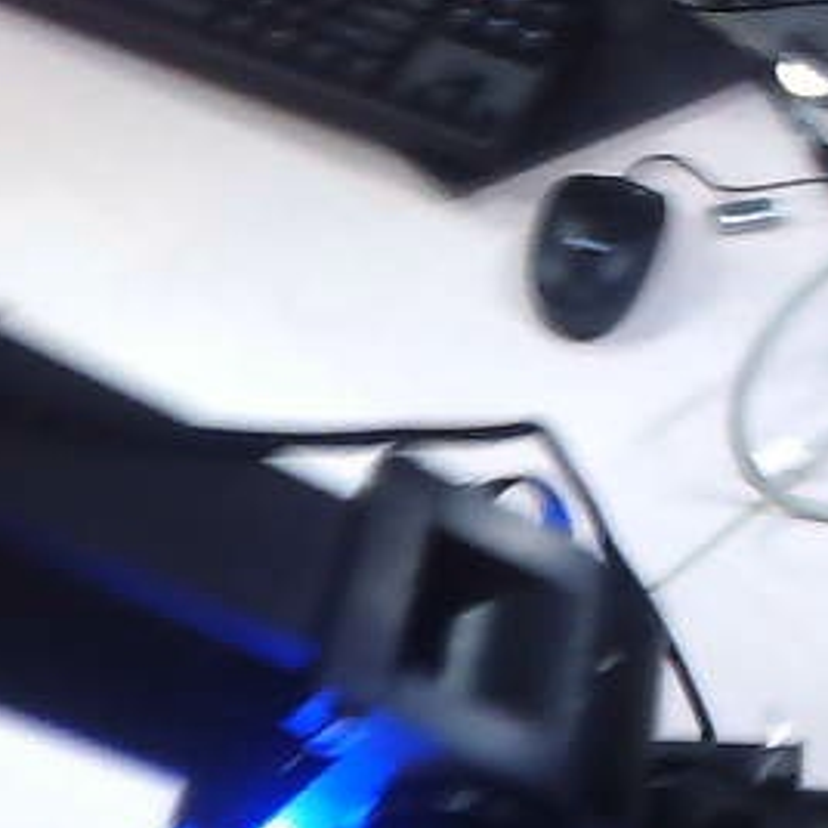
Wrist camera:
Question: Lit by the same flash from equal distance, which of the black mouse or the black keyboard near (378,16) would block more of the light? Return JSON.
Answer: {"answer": "the black keyboard"}

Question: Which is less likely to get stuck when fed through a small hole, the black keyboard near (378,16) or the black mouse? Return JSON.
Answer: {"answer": "the black mouse"}

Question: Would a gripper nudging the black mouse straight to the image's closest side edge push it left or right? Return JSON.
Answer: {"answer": "right"}

